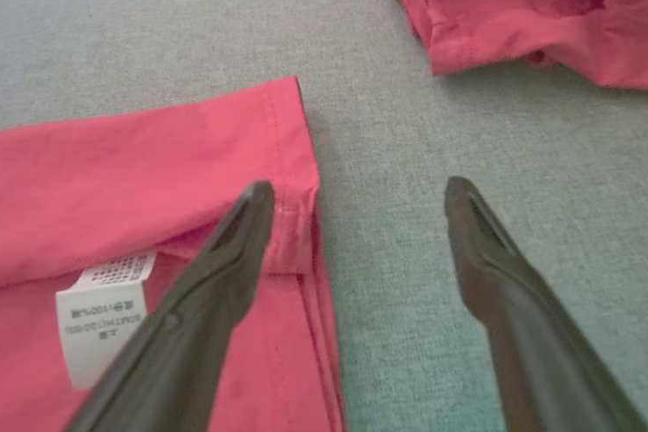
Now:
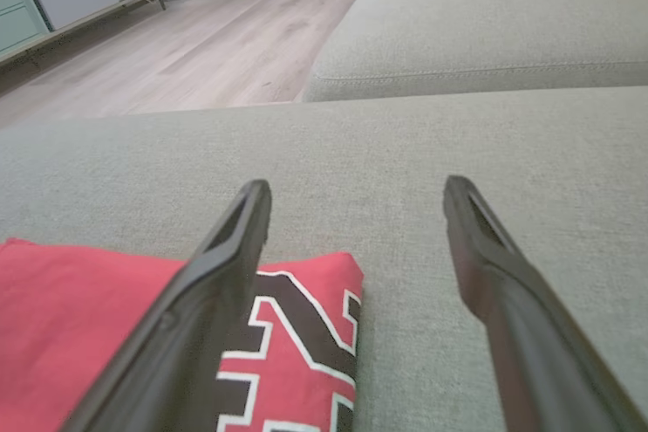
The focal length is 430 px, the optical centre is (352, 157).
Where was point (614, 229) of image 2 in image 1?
[287, 47]
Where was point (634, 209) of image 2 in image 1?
[311, 26]
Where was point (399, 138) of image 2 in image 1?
out of view
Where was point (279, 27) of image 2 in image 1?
out of view
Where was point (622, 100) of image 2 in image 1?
out of view
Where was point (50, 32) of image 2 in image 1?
out of view
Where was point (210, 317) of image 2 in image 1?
on the gripper
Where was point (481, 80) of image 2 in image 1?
out of view
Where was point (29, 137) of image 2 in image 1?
out of view
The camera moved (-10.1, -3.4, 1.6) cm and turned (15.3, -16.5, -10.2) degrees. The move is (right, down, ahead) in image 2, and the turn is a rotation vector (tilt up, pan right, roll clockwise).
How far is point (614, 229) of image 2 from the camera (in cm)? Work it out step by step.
In image 1: (287, 47)
Lens distortion: small
With the camera's turn undone = (287, 47) rotated by (-15.3, 16.5, 10.2) degrees = (422, 166)
Shift in x = 422 - 614 = -192 px
Pixels from centre = 422 - 352 = 70 px
Depth = (focal length * move right - pixels from centre * move ahead) / shift = (430 * (-10.1) - 70 * 1.6) / (-192) = (-4343 - 112) / (-192) = -4455 / (-192) = 23.2 cm
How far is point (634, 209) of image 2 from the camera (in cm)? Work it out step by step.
In image 1: (311, 26)
Lens distortion: small
With the camera's turn undone = (311, 26) rotated by (-15.3, 16.5, 10.2) degrees = (449, 149)
Shift in x = 449 - 634 = -185 px
Pixels from centre = 449 - 352 = 97 px
Depth = (focal length * move right - pixels from centre * move ahead) / shift = (430 * (-10.1) - 97 * 1.6) / (-185) = (-4343 - 155.2) / (-185) = -4498.2 / (-185) = 24.3 cm
